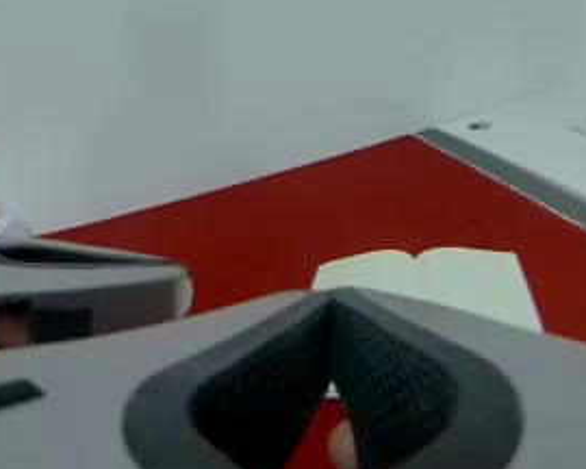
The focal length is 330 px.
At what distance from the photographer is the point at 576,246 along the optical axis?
15.45 inches

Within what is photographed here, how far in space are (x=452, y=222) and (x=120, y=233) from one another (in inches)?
28.83

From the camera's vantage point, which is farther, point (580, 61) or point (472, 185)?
point (580, 61)

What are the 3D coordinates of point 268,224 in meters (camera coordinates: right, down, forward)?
(-0.050, -0.019, 0.675)

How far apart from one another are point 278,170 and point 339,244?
14.51 inches

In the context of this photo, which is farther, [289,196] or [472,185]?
[289,196]

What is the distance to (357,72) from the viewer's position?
75.7cm

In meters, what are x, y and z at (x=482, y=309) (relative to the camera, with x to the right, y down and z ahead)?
(0.225, 0.102, 0.375)

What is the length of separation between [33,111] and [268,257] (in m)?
0.713

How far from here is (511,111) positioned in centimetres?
80.1

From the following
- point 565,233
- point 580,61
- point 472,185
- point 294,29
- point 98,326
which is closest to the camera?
point 98,326

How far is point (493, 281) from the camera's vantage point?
0.402 metres

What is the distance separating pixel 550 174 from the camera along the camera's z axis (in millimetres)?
533

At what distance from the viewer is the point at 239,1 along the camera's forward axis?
631 mm

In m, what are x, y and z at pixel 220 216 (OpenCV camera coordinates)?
(-0.164, -0.038, 0.749)

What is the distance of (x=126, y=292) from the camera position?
0.126m

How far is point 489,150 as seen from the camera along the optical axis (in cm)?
67.3

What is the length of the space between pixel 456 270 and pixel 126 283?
0.424 meters

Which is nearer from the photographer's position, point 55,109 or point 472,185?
point 472,185

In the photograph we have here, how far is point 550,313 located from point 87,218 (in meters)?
1.019

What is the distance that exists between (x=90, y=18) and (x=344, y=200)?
735 millimetres

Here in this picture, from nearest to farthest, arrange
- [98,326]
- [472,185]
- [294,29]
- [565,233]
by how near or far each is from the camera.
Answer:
1. [98,326]
2. [565,233]
3. [472,185]
4. [294,29]

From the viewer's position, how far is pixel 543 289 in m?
0.368
